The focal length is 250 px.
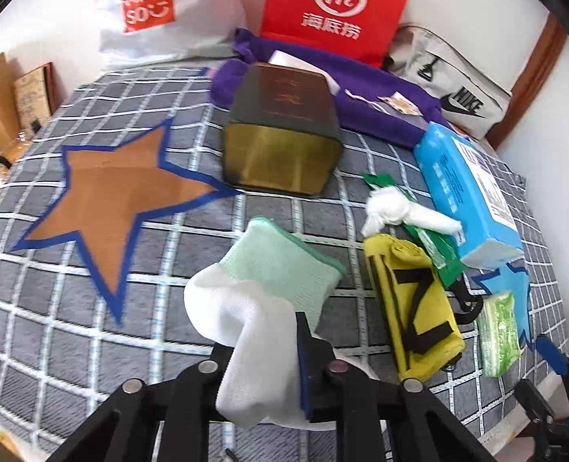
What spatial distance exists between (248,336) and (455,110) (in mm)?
573

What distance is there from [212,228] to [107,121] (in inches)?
7.84

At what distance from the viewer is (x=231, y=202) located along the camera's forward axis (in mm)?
180

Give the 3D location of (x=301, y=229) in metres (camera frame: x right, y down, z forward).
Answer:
(0.012, -0.001, 0.179)

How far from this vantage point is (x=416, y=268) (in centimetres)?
16.3

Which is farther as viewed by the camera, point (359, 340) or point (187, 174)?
point (187, 174)

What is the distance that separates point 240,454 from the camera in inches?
3.67

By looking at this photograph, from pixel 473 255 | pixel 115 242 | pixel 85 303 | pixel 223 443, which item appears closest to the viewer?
pixel 223 443

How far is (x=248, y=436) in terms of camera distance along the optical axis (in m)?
0.101

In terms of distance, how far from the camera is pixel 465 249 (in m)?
0.185

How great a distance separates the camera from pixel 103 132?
0.196 metres

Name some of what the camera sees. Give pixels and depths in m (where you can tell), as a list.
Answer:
- red bag (336, 12)
- white bag (145, 5)
- tin (283, 129): 0.144 m
- rolled white sock (400, 214): 0.179 m
- yellow pouch (412, 306): 0.146 m
- checked blanket (53, 339)

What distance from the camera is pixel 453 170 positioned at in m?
0.205

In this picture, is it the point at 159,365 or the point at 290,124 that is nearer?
the point at 159,365

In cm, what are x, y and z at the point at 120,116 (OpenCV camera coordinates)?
(-18.1, -13.7, 21.6)

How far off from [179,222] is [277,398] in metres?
0.132

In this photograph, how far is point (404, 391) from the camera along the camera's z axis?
6.1cm

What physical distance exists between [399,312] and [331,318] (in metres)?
0.044
